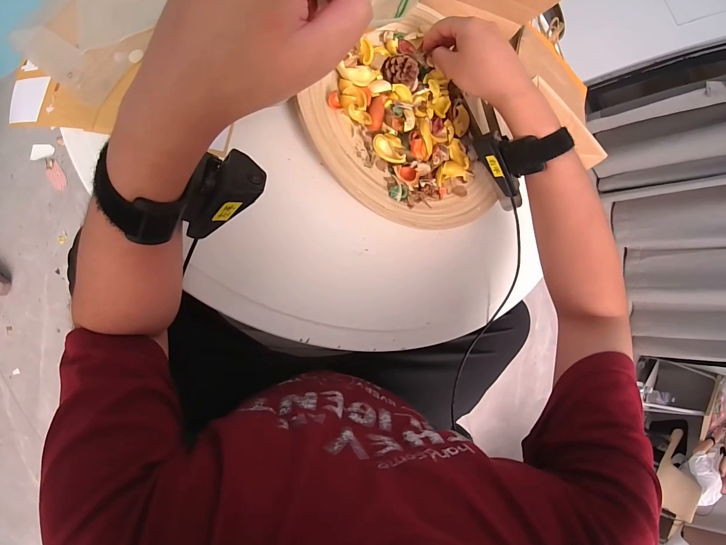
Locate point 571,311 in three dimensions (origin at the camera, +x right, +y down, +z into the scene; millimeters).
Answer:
(213, 41, 328)

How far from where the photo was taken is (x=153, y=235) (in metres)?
0.183

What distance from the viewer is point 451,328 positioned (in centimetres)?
43.8

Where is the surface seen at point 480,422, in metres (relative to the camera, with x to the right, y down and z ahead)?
(0.465, 0.599, 1.304)

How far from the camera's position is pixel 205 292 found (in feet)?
1.025

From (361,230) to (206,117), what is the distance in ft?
0.849

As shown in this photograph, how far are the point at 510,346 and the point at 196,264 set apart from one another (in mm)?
526

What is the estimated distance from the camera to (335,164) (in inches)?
12.89

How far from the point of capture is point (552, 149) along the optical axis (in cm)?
28.2

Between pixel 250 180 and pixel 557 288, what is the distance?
0.308 m

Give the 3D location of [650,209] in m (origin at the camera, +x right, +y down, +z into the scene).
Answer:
(1.684, -0.355, 1.608)

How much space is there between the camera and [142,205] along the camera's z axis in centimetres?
16.1

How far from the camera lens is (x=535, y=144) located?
28.8 centimetres

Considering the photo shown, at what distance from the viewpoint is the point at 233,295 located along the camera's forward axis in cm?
32.6

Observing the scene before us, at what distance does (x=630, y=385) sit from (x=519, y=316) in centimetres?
36.1

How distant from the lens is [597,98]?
68.32 inches

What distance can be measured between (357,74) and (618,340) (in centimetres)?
37.9

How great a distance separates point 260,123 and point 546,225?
0.304 m
